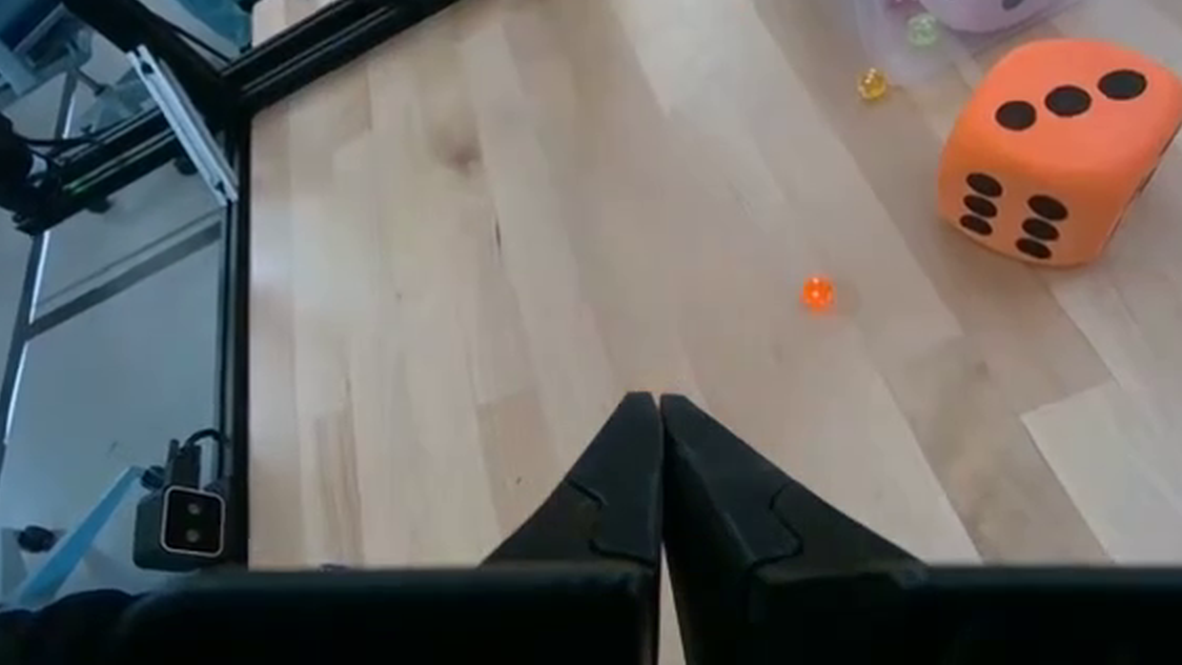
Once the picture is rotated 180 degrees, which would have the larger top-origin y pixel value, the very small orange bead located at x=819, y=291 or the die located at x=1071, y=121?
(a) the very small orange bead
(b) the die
b

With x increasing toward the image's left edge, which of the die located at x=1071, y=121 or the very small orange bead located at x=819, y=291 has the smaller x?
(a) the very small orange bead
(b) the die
b

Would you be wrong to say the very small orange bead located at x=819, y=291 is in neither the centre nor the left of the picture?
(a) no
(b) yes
a

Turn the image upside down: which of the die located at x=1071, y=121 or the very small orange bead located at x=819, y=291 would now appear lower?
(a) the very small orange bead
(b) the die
b

